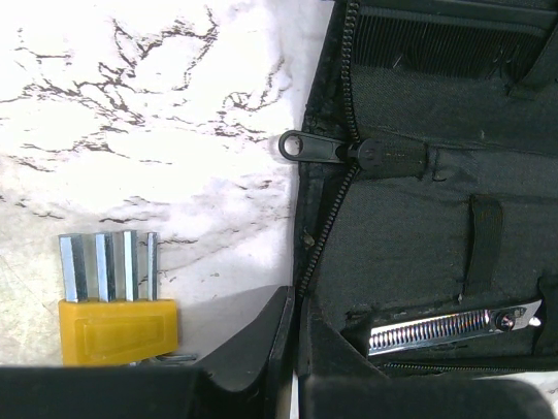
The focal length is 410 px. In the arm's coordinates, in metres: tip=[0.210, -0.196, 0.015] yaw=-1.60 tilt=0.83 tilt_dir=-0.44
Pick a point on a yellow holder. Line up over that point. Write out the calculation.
Yellow holder: pixel (117, 332)
Going straight down, the gripper lands at: (295, 303)
Error right in the picture ≈ -0.060 m
Error up in the picture ≈ -0.002 m
Picture right, in the arm's axes = (cos(yaw), sin(yaw)) = (cos(-1.60), sin(-1.60)) = (-0.029, -1.000)
Picture up, in the arm's axes = (-sin(yaw), cos(yaw)) = (1.000, -0.029)
Move = error right · picture right + error up · picture up = -0.060 · (-0.029, -1.000) + (-0.002) · (1.000, -0.029) = (0.000, 0.060) m
Goal = tip + move = (0.210, -0.196) + (0.000, 0.060) = (0.210, -0.136) m
Distance to move = √(0.000² + 0.060²) = 0.060 m
Already lined up (within 0.02 m)? 0.060 ≥ 0.02, so no
